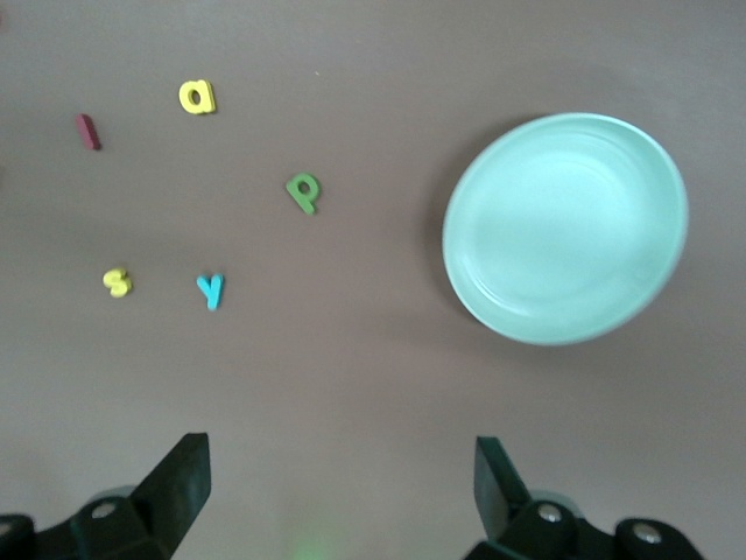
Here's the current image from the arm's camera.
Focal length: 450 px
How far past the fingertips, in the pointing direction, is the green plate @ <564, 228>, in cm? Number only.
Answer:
23.9
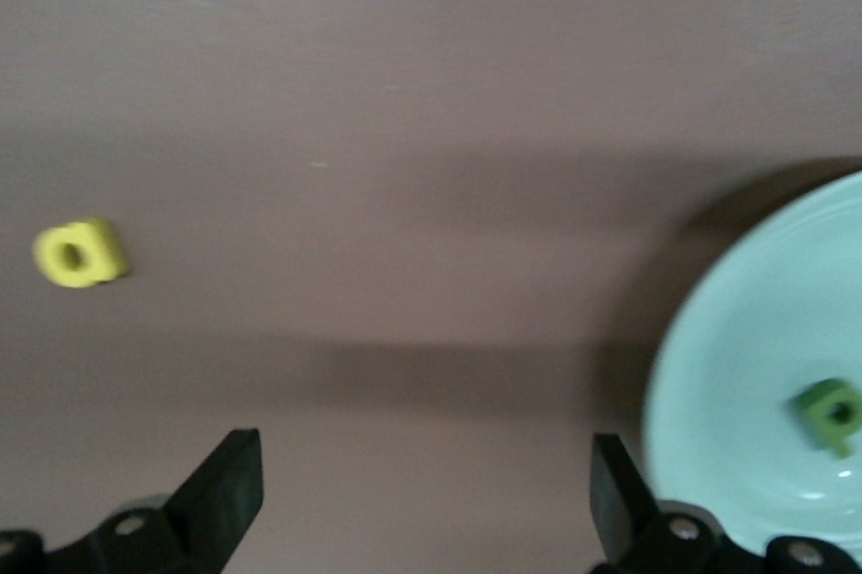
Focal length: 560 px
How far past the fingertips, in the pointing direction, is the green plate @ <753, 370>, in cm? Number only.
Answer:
6.6
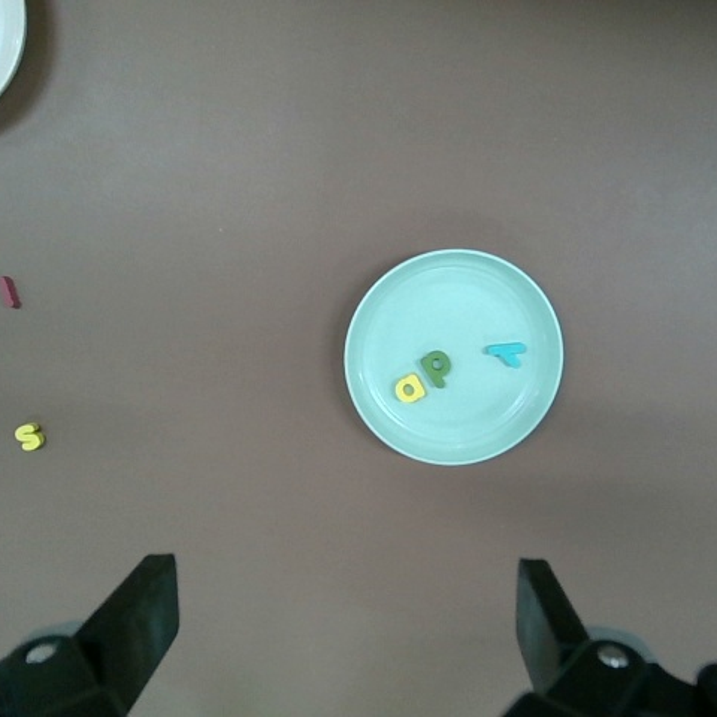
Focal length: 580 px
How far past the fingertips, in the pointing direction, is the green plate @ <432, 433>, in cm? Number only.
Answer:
38.3
